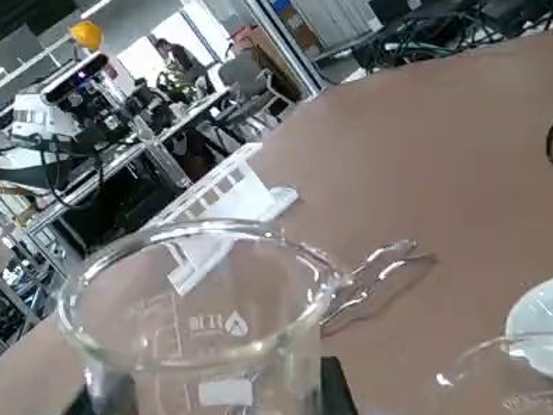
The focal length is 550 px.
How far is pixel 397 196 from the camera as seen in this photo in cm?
57.8

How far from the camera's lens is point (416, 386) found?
0.339 meters

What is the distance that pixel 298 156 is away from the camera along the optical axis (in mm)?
964

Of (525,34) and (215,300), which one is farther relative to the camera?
(525,34)

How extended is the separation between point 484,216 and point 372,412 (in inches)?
7.63

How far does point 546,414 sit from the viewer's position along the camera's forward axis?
0.189 m

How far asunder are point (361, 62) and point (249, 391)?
1227 millimetres

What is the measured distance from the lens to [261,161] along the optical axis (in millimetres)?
1105

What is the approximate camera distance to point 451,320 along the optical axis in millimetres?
368

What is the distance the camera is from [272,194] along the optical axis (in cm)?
83.6

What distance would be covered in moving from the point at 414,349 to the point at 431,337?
0.014 meters

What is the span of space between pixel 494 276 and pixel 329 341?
13.6 cm

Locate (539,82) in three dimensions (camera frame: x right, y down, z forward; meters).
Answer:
(0.286, -0.137, 0.596)

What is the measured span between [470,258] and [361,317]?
0.095 m

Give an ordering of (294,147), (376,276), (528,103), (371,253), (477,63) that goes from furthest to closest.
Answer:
(294,147) → (477,63) → (528,103) → (371,253) → (376,276)

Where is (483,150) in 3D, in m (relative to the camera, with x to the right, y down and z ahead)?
(0.205, -0.057, 0.546)

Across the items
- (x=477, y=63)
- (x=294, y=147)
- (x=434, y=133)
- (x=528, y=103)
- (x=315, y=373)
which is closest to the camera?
(x=315, y=373)

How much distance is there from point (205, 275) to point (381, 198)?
1.568 ft

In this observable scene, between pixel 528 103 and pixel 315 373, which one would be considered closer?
pixel 315 373

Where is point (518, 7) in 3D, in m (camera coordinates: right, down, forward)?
(0.371, -0.308, 0.834)

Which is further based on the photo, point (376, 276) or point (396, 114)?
point (396, 114)

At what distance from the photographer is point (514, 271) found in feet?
1.219

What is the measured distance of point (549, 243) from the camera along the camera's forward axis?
373 millimetres
